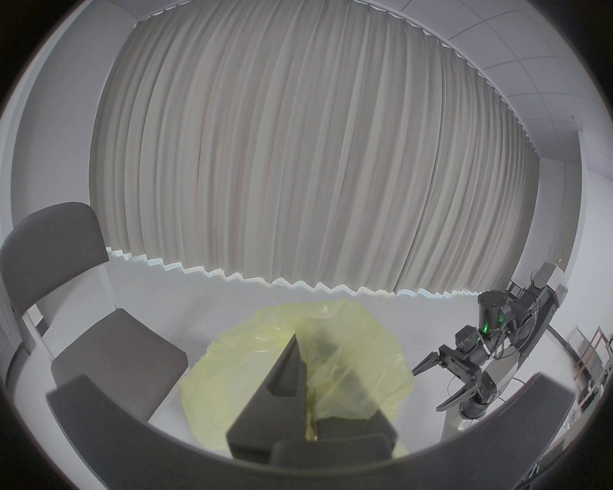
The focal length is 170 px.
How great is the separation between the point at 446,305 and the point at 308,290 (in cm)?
159.2

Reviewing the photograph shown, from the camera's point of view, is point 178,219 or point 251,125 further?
point 178,219

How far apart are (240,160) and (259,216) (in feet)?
1.436

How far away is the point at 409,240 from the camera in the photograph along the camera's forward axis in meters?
1.359

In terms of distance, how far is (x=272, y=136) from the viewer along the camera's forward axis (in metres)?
1.039

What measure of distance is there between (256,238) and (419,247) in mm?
1480

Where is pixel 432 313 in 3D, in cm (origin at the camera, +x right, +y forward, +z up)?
(124.0, 132.6, -66.1)

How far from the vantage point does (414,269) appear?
1498 millimetres

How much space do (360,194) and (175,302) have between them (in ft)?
5.193

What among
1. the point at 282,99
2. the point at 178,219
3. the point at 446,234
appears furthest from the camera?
the point at 446,234

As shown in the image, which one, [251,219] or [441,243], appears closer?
[251,219]

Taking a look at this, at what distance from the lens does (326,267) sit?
144.0 centimetres

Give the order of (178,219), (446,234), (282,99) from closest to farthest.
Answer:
(282,99) → (178,219) → (446,234)

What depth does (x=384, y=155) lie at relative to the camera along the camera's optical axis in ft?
3.643

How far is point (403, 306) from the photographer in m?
1.394

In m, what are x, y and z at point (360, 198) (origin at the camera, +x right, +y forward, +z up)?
(0.412, 1.209, 0.371)

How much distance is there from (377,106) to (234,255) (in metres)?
1.637

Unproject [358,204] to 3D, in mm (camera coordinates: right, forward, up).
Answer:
(397, 1224, 321)

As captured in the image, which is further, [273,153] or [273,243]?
[273,243]

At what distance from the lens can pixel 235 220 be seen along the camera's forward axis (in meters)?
1.232

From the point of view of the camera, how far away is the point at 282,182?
1.125 meters

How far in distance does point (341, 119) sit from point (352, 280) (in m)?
1.348

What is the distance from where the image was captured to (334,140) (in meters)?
1.064
